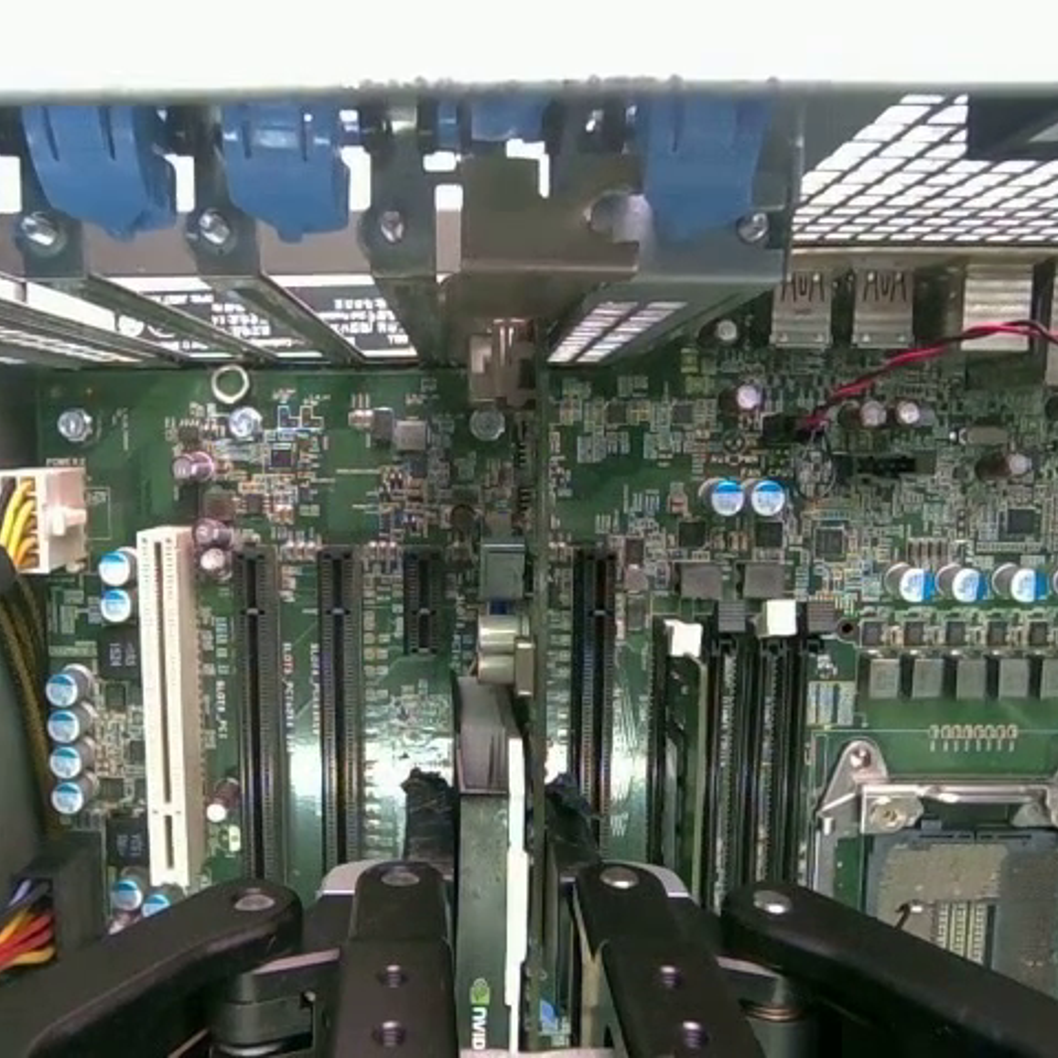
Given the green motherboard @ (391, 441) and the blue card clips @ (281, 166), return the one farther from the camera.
I'd go with the green motherboard.

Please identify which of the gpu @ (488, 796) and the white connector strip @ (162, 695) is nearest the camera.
Should be the gpu.

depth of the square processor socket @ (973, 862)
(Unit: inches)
Somewhere near 8.5 in.

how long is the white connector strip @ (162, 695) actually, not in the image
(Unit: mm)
close to 86 mm

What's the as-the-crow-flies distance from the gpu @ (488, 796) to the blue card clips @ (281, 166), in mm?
93 mm or so.

